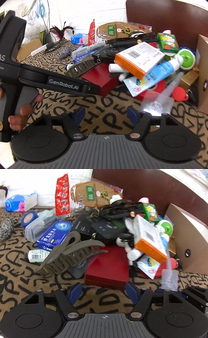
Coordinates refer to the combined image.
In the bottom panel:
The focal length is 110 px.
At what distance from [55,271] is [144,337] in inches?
6.43

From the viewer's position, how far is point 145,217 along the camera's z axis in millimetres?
288

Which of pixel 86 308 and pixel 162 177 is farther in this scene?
pixel 162 177

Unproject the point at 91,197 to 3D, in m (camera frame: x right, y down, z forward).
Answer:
(-0.031, -0.134, 0.231)

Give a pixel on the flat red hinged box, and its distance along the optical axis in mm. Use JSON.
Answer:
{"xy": [107, 266], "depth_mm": 177}

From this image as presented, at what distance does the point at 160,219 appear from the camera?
350mm

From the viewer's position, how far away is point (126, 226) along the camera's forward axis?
22.1cm

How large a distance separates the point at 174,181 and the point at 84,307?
518mm

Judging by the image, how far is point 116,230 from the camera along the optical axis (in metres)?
0.205

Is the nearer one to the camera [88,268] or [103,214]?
[88,268]

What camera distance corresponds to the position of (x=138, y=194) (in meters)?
0.364

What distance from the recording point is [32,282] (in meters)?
0.153

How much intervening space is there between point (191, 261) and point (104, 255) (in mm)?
255

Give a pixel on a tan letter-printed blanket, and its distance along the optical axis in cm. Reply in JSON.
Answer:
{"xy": [14, 269], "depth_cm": 15.6}

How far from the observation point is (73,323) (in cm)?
4.9

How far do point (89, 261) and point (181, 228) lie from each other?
325mm

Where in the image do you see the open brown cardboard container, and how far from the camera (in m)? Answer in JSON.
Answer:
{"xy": [192, 245], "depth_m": 0.235}

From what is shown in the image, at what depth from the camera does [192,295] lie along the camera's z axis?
120mm

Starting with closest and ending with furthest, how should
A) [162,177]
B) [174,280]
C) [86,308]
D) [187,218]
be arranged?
1. [86,308]
2. [174,280]
3. [187,218]
4. [162,177]

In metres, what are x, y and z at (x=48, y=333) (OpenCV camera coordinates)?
(-0.030, 0.042, 0.039)
